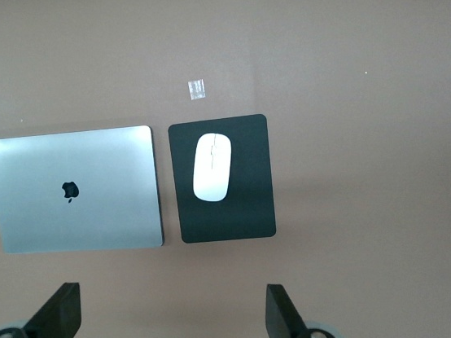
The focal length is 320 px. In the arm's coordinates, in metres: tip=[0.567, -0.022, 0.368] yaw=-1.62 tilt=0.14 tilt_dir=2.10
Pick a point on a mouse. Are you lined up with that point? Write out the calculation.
Mouse: pixel (213, 167)
Going straight down, the gripper lands at: (212, 174)
Error right in the picture: about 0.001 m
Error up in the picture: about 0.012 m
Picture right, in the arm's axes = (cos(yaw), sin(yaw)) = (cos(-1.62), sin(-1.62)) = (-0.049, -0.999)
Picture up, in the arm's axes = (-sin(yaw), cos(yaw)) = (0.999, -0.049)
Move = error right * picture right + error up * picture up = 0.001 * (-0.049, -0.999) + 0.012 * (0.999, -0.049) = (0.012, -0.002) m
New position = tip + move = (0.567, -0.022) + (0.012, -0.002) = (0.579, -0.024) m
Length of the move = sqrt(0.012^2 + (-0.002)^2) = 0.012 m
Lined up (within 0.02 m)? 0.012 < 0.02, so yes
